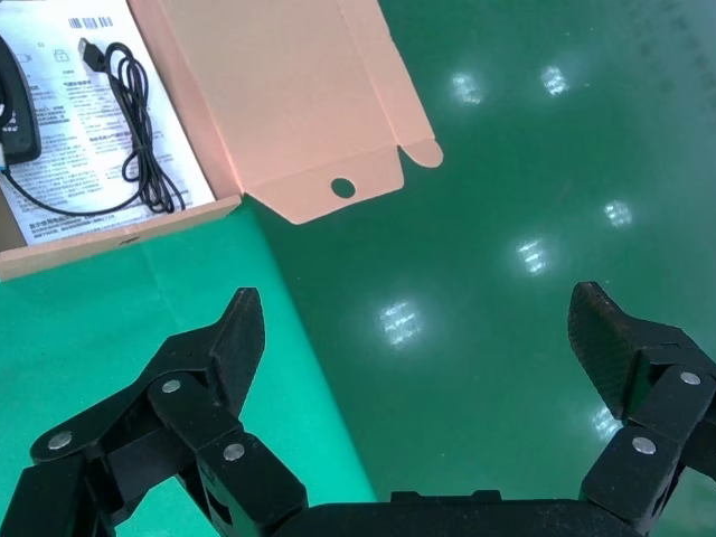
Prompt: Which sits closer to the camera, pixel (x=129, y=265) or pixel (x=350, y=90), in this frame?
Response: Pixel (x=129, y=265).

Prompt: Work out how far pixel (x=262, y=263) is from the camera's viewpoint.
Response: 18.3 inches.

Prompt: How far does the camera sit from pixel (x=433, y=330)?
Response: 20.8 inches.

Prompt: Which object lies further away from the lens, pixel (x=129, y=282) or pixel (x=484, y=160)?
Response: Pixel (x=484, y=160).

Prompt: Work out how far pixel (x=65, y=368) is from the camera's viewpoint.
Response: 14.5 inches.

Prompt: Give the 3D distance separating pixel (x=129, y=265) and pixel (x=484, y=160).
Response: 15.8 inches.

Prompt: If I drew a straight line from pixel (x=433, y=330) to pixel (x=129, y=282), how long would it be?
Response: 11.8 inches.

Prompt: Find the real distance, not the image one, between pixel (x=65, y=368) and pixel (x=350, y=90).
Response: 13.6 inches.

